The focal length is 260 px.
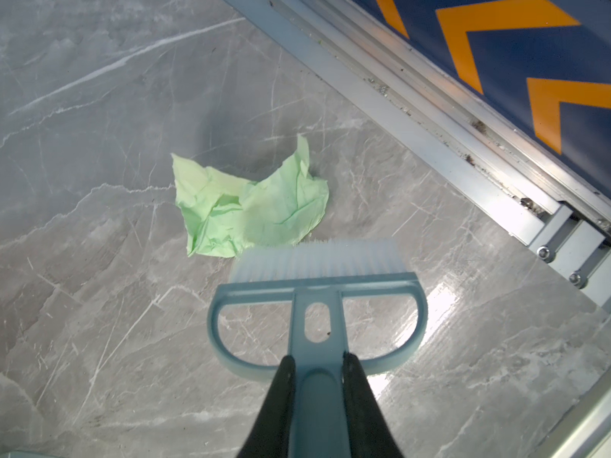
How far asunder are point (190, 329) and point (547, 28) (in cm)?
31.7

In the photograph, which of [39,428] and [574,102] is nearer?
[574,102]

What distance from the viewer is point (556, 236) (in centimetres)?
19.1

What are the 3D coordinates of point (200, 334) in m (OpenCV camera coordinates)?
(-0.087, 0.083, 0.222)

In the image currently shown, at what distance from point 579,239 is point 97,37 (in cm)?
43.0

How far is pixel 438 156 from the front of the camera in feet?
0.66

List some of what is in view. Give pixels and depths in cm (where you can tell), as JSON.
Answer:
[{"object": "brush", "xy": [319, 265]}, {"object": "side rail", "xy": [437, 131], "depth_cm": 20.8}, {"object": "pale green paper scrap", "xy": [251, 206]}]

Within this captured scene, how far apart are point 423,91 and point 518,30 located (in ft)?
0.25

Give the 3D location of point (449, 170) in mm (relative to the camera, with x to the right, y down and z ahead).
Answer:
(117, -44, 201)

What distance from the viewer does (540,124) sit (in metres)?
0.20

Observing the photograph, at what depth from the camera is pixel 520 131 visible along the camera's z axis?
0.22m

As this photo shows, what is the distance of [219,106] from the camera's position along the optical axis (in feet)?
0.70

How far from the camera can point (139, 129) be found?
226mm

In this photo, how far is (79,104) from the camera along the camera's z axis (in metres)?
0.23

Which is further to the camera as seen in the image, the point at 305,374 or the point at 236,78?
the point at 236,78

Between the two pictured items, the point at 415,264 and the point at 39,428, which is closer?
the point at 415,264

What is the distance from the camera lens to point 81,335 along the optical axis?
0.789 ft

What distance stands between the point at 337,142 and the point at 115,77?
19.9cm
